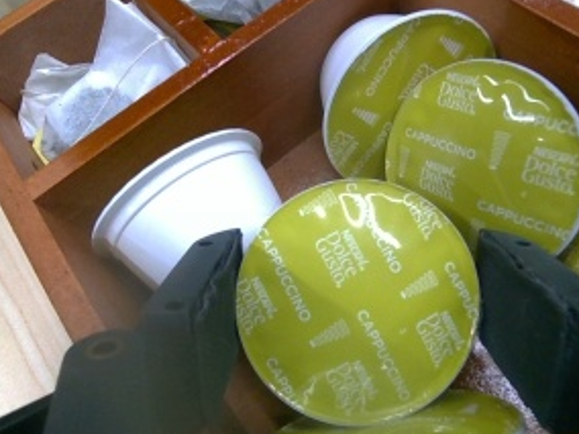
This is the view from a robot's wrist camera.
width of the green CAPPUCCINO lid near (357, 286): 0.045 meters
